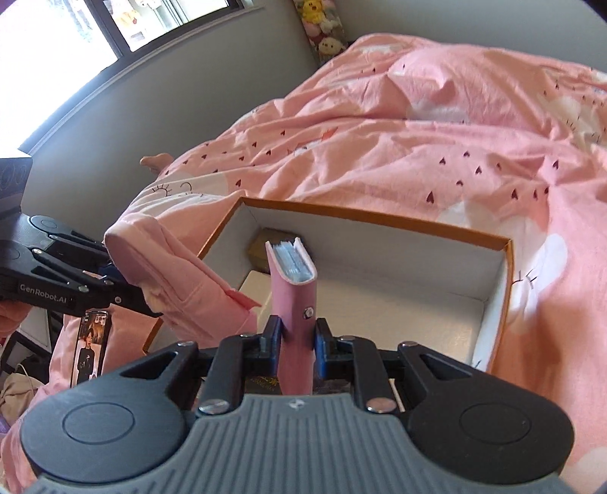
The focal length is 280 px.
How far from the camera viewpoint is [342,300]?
0.34 meters

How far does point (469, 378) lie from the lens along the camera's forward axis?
60 millimetres

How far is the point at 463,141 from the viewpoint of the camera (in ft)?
1.27

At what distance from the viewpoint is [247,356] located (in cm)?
8.7

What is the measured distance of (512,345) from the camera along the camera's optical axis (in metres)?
0.22

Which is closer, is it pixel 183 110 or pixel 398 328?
pixel 398 328

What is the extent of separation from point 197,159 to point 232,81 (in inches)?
44.46

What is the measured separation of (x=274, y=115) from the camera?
63.5 centimetres

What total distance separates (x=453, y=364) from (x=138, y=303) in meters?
0.20

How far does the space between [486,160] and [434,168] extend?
78mm

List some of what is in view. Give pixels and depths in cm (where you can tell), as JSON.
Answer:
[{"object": "box floor", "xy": [398, 304], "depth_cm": 30.6}, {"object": "pink notebook", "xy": [292, 292]}]

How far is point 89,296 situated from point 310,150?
1.341 ft

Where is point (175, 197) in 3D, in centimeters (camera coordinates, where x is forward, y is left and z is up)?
(49.0, 23.4, 10.7)

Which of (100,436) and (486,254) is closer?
(100,436)

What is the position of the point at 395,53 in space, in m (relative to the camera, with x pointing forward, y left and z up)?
(0.683, -0.296, 0.622)

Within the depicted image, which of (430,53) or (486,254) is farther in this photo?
(430,53)

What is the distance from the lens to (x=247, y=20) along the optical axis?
1237mm

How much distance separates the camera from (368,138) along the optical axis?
0.46 meters
